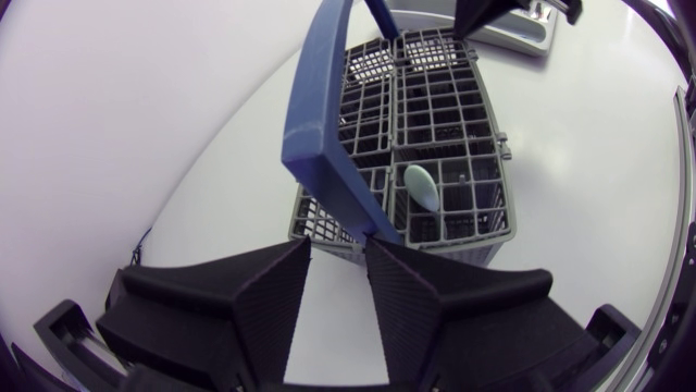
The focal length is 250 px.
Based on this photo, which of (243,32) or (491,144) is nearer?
(491,144)

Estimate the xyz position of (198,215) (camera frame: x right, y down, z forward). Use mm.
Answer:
(-300, 80, 467)

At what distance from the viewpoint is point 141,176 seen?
1.708 feet

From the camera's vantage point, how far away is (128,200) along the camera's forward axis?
1.692 feet

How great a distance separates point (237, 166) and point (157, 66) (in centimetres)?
33.0

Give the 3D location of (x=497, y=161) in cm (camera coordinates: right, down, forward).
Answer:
(9.3, -0.9, 12.2)

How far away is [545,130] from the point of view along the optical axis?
0.215m

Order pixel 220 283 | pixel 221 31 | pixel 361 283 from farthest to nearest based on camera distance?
1. pixel 221 31
2. pixel 361 283
3. pixel 220 283

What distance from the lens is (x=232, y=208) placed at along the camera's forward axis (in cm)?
41.7

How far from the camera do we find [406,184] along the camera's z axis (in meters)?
0.142

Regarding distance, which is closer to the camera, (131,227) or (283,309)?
(283,309)

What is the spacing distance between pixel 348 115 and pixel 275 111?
345 millimetres

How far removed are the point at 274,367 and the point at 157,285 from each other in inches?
1.87

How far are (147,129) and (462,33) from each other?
66.8cm

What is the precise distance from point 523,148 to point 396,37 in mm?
189

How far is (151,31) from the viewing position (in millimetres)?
367

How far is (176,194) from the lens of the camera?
578 mm

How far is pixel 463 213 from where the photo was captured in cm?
12.0

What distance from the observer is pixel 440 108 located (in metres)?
0.153

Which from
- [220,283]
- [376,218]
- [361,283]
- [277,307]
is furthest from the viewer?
[361,283]

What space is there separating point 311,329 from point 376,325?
0.080 metres

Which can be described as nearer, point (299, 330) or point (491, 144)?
point (491, 144)

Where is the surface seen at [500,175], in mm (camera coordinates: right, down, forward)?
(93, -1, 118)
